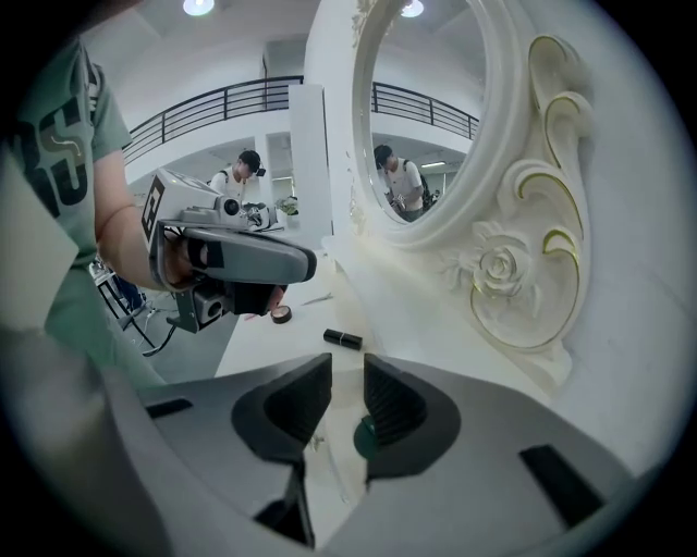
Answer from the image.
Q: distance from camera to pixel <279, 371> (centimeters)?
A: Roughly 7.0 centimeters from the viewpoint.
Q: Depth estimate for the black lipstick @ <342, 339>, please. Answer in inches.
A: Roughly 11.4 inches.
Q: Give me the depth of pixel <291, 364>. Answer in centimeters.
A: 8.1 centimeters.
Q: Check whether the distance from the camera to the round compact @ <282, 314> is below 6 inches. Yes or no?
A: no
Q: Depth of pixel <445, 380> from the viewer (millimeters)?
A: 66 millimeters.
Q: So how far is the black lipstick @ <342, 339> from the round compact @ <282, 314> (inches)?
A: That's roughly 6.3 inches.
